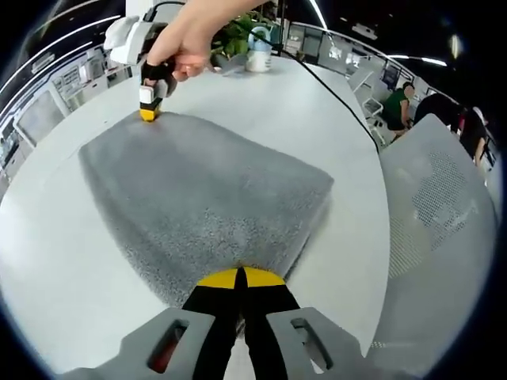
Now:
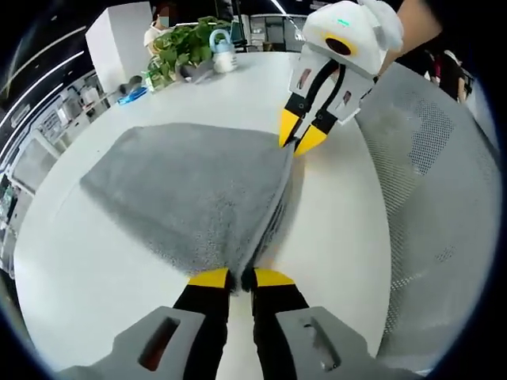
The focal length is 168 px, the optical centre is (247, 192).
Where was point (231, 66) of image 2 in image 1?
[264, 67]
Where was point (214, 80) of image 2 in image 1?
[243, 77]
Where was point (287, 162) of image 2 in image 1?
[311, 199]
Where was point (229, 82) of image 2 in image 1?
[259, 83]
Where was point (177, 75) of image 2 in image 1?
[207, 62]
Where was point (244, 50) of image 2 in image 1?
[278, 54]
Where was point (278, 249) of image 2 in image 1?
hidden
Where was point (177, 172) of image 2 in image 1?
[184, 177]
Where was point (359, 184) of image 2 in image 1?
[372, 237]
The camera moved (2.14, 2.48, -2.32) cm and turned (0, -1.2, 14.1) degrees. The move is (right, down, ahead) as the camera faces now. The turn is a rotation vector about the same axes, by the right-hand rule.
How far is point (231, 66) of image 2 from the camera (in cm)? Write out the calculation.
In image 1: (264, 67)
Lens distortion: too large to triangulate
Depth by eye ≈ 54.4 cm
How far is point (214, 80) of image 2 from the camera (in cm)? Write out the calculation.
In image 1: (243, 77)
Lens distortion: too large to triangulate
Depth by eye ≈ 49.9 cm
